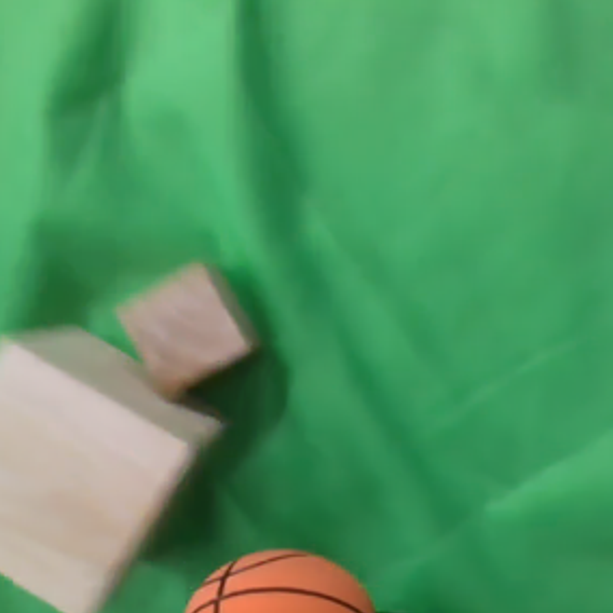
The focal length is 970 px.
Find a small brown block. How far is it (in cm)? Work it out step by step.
Pixel: (182, 327)
Endpoints: (159, 280), (214, 373)
Apparent span = sqrt((214 - 159)^2 + (373 - 280)^2) = 108 px
Actual span ≈ 3.2 cm
Depth = focal length * actual span / apparent span = 970 * 3.2 / 108 = 28.7 cm
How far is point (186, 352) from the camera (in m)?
0.289
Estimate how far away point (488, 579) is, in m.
0.310
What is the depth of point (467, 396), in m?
0.308
